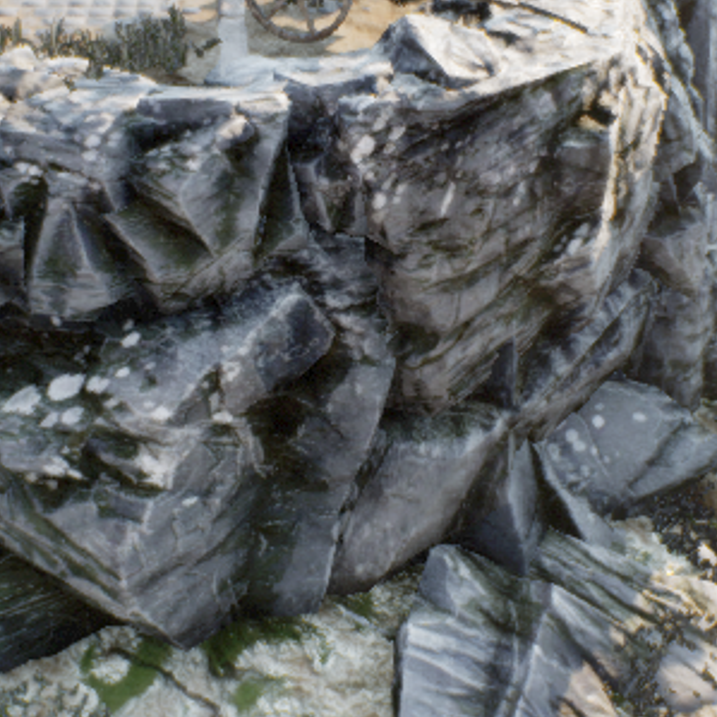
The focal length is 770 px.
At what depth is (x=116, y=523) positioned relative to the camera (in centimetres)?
792

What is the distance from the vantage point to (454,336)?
8540mm

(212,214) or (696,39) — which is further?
(696,39)

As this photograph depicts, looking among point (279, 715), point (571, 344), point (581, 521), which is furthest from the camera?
point (581, 521)

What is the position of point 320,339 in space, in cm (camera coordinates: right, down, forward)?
(-41, -24, 801)

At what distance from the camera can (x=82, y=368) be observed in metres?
7.77

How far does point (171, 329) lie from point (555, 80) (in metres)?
4.44

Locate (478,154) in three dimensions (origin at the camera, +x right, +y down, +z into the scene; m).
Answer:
(1.13, -1.97, 7.15)

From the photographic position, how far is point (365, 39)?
790 cm

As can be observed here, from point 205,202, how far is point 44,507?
11.7ft

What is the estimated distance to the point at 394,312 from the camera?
324 inches

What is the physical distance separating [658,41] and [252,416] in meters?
7.25

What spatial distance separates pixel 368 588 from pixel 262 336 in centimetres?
482

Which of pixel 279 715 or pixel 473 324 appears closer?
pixel 473 324

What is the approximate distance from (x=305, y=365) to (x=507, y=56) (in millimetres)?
3755

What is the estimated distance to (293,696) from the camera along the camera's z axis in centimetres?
987

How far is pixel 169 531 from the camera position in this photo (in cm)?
830

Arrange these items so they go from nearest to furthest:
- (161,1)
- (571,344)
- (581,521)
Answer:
(161,1), (571,344), (581,521)

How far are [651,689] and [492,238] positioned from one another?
21.8 ft

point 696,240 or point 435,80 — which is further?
point 696,240

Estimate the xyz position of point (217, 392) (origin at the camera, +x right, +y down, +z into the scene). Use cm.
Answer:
(-140, 29, 761)

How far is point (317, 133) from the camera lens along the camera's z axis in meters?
6.93

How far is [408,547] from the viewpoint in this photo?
1050cm
